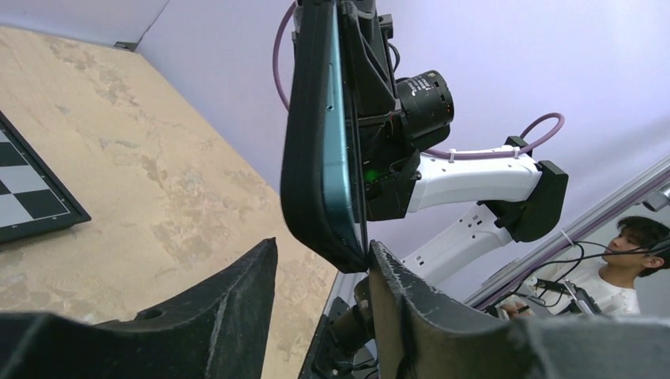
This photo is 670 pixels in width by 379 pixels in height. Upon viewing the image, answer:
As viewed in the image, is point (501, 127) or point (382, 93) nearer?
point (382, 93)

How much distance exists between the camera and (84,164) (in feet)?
1.499

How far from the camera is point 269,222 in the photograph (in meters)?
0.716

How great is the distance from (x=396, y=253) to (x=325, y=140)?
0.791 metres

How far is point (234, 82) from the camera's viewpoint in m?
0.821

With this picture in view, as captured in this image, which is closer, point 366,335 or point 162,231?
point 162,231

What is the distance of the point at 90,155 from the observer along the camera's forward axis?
47.7 centimetres

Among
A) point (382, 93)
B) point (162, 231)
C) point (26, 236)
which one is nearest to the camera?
point (382, 93)

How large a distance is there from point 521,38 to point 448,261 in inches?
20.67

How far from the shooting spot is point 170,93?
786 millimetres

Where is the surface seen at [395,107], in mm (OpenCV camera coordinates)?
(36, -55, 221)

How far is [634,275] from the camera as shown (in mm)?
1487

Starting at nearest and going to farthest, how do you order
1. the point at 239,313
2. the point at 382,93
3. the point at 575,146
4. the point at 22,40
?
the point at 239,313 → the point at 382,93 → the point at 22,40 → the point at 575,146

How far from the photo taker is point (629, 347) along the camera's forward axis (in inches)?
1.24

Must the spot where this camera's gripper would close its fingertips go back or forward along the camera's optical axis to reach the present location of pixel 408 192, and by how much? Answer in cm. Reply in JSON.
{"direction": "forward", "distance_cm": 20.7}

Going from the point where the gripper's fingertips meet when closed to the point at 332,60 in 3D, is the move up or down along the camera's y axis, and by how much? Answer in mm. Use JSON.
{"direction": "up", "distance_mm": 69}

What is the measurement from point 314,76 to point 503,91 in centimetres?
74.6

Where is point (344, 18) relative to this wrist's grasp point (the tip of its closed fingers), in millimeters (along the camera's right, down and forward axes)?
(10, -104, 7)

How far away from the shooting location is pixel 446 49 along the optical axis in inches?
28.94

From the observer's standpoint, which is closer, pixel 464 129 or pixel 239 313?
pixel 239 313

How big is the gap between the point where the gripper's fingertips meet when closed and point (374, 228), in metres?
0.717

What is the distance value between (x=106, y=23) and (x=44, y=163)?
484 millimetres

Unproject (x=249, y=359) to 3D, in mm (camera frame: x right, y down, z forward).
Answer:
(-28, 51, 102)

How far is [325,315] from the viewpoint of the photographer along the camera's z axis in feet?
2.052

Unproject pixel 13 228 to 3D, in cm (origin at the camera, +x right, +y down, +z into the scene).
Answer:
(-30.9, 3.4, 31.8)

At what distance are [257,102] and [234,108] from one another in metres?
0.062

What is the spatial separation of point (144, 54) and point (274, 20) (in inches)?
13.86
